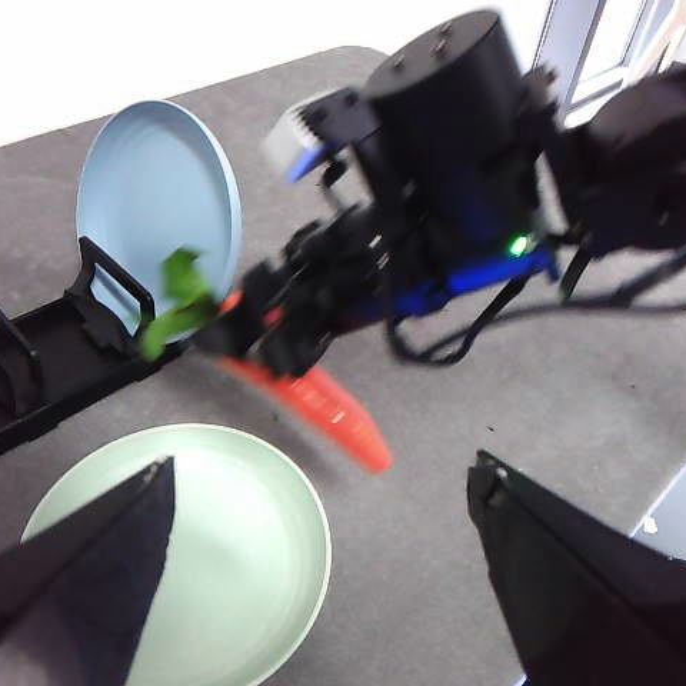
move to the green plate near (215, 566) in tool frame: Left: 74 millimetres, down: 222 millimetres and forward: 243 millimetres.
the carrot near (323, 412) L-R distance from jaws: Left: 1 millimetre.
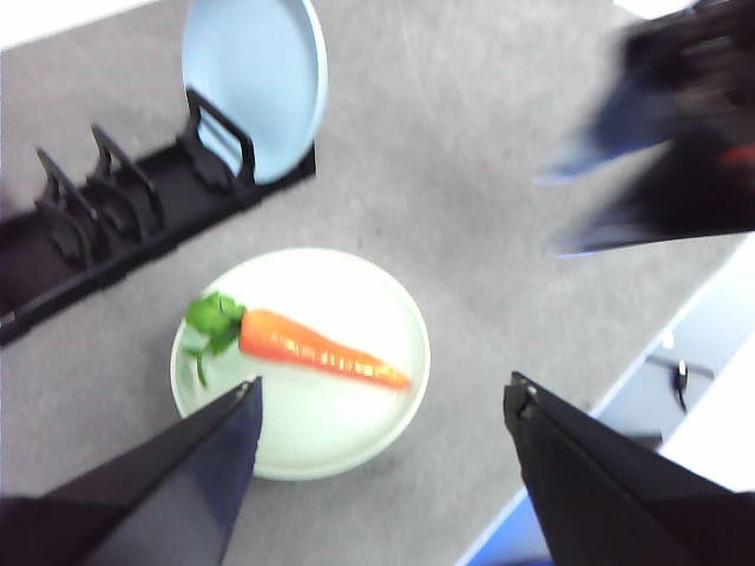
move to the plate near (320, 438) in tool frame: Left: 50 millimetres, down: 179 millimetres and forward: 223 millimetres.
